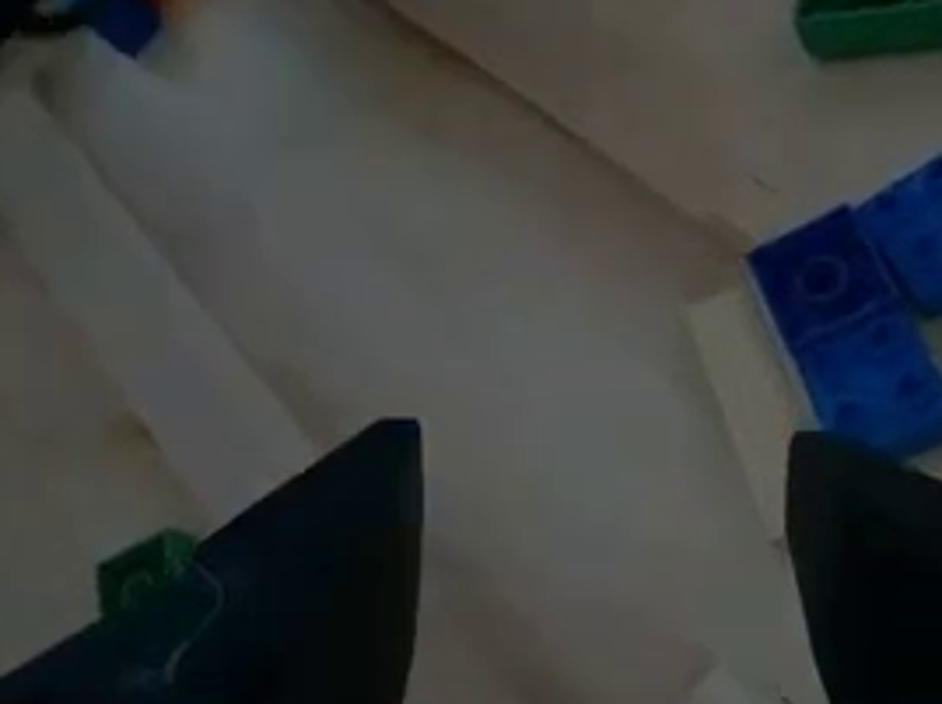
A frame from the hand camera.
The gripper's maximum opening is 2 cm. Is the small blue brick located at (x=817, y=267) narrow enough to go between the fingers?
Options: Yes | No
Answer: No
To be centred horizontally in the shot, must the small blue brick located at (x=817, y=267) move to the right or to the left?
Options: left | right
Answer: left
